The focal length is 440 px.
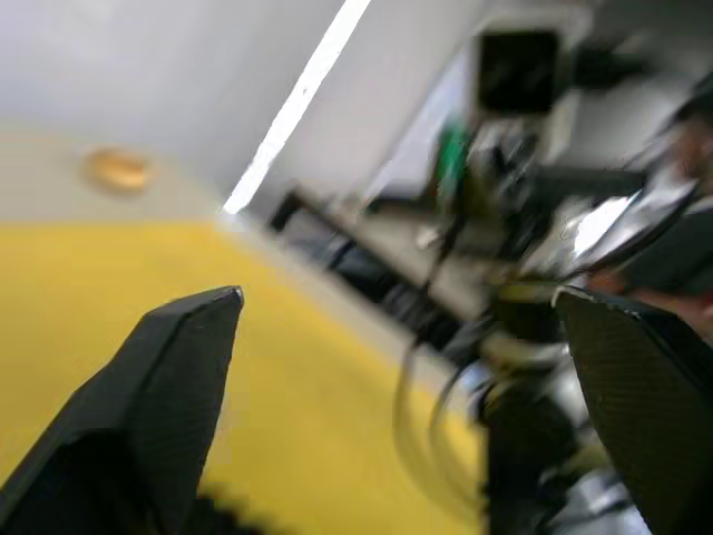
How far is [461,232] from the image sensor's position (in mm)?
192

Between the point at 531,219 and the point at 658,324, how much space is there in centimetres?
11.7

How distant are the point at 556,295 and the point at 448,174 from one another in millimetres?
92

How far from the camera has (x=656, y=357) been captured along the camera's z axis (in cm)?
6.7

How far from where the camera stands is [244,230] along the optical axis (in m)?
0.806

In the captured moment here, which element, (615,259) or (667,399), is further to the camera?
(615,259)

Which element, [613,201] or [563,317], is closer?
[563,317]

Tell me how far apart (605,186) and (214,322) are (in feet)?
0.514

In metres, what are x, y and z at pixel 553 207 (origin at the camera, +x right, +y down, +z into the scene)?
(0.079, -0.022, 0.177)

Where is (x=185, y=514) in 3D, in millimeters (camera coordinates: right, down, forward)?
(-28, 41, 70)

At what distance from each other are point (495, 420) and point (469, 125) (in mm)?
224

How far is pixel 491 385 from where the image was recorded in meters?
0.329

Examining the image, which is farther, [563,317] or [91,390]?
[563,317]

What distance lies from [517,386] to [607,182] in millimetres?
184

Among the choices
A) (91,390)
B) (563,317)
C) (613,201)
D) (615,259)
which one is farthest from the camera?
(615,259)

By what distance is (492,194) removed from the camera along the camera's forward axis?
182 mm

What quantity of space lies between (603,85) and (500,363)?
19.7 centimetres

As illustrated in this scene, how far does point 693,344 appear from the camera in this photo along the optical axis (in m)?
0.068

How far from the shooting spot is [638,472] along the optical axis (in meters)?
0.072

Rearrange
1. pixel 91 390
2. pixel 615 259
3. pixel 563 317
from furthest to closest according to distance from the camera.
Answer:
pixel 615 259
pixel 563 317
pixel 91 390

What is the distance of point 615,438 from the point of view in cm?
7.8

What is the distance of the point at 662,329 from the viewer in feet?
0.232

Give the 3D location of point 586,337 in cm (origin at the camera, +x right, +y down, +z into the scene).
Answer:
(4.7, 1.6, 9.0)
